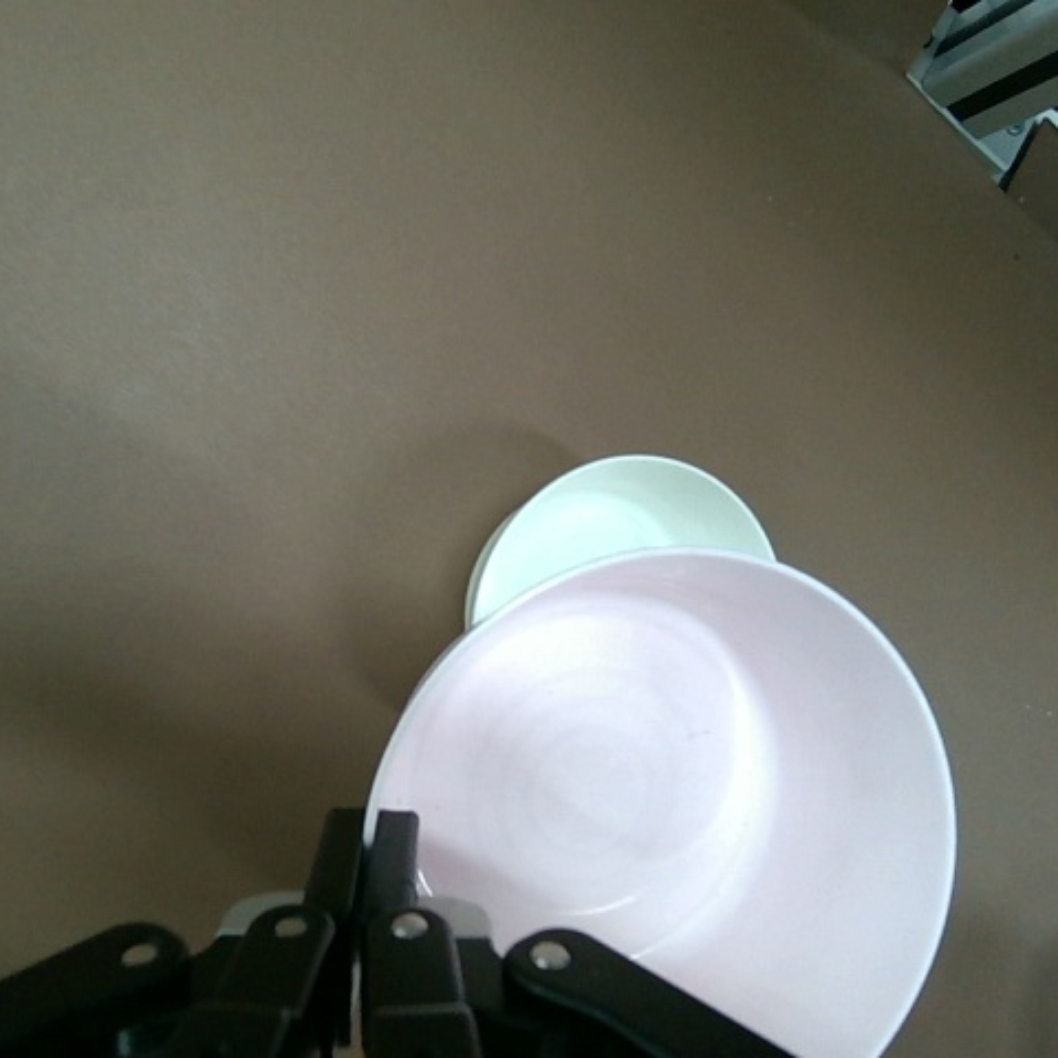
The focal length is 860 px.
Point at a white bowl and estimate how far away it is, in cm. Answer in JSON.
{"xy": [620, 512], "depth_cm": 32.2}
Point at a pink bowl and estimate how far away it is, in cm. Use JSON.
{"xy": [682, 794], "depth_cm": 19.8}
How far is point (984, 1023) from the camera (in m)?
0.404
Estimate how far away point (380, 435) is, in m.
0.310
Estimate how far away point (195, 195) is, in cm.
28.8
